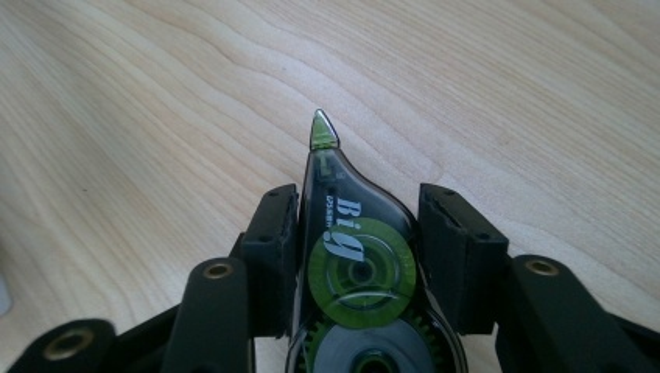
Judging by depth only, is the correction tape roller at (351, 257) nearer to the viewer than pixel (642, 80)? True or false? True
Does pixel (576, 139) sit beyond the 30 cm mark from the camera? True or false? False
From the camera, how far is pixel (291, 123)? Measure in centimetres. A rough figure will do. 15 cm
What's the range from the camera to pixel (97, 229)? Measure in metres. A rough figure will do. 0.14 m
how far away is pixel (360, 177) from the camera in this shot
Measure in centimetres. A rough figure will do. 9 cm
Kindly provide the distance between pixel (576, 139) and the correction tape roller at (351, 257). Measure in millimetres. 114 mm
